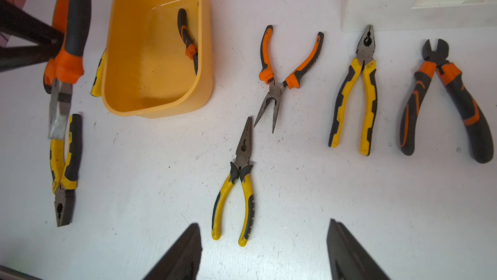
- From the camera's view, which side of the orange plier at (x=77, y=20) should you push, right or left, to slide it away from the yellow blunt plier at (x=364, y=55)?
A) right B) left
- A
- Drag the yellow blunt plier at (x=364, y=55) horizontally toward the nearest side edge of the frame. Which of its sides is at the front, left or right?
A) left B) right
- B
- Looking at this photo's reflection in a mirror, which side of the picture is the orange plier at (x=77, y=20) on, right or left?
A) right B) left
- A
